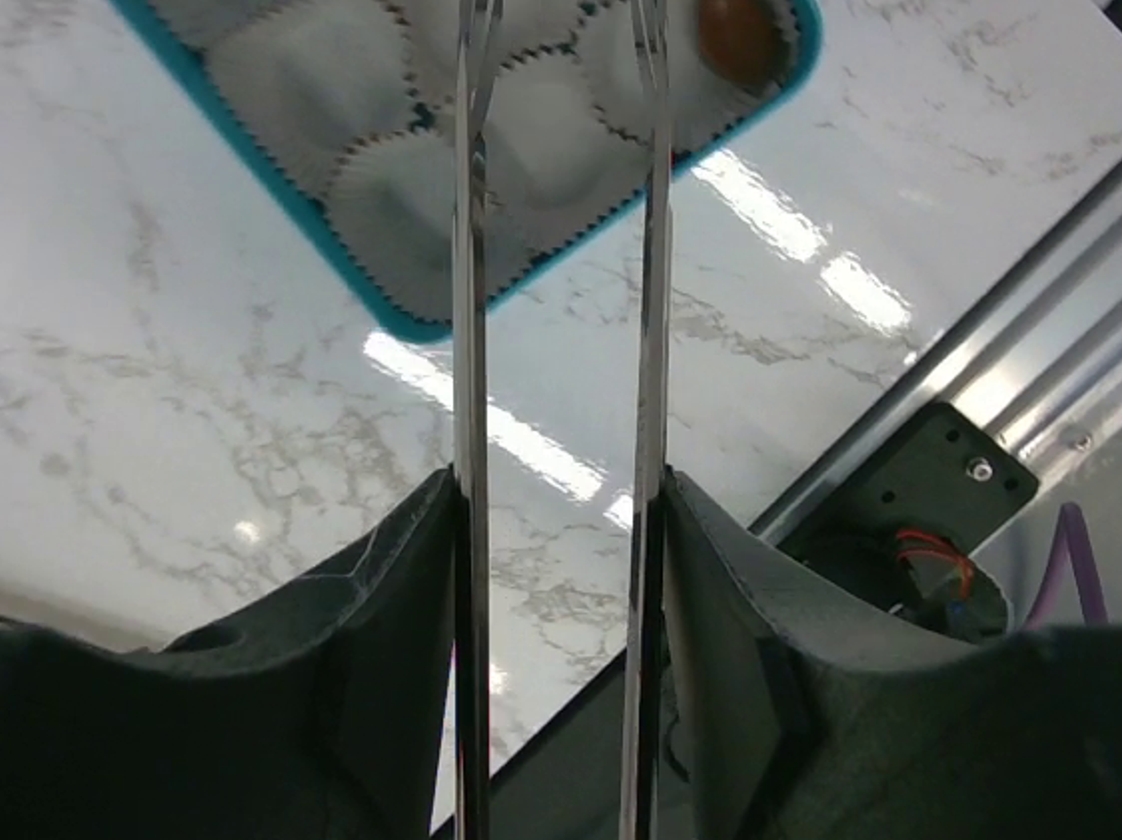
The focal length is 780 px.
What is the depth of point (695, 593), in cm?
10.2
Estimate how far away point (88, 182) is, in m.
0.322
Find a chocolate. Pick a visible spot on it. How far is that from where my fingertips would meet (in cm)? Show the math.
Where the fingertips would meet: pixel (556, 486), depth ≈ 14.9 cm
Chocolate: pixel (741, 40), depth ≈ 28.2 cm
Ahead = object depth - fingertip depth = 28.2 - 14.9 = 13.3 cm
Right of the fingertips ≈ 6.5 cm
Down from the fingertips ≈ -14.3 cm
Straight-line distance = sqrt(ahead^2 + right^2 + down^2) = sqrt(13.3^2 + 6.5^2 + (-14.3)^2) = 20.6 cm
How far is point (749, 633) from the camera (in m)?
0.074
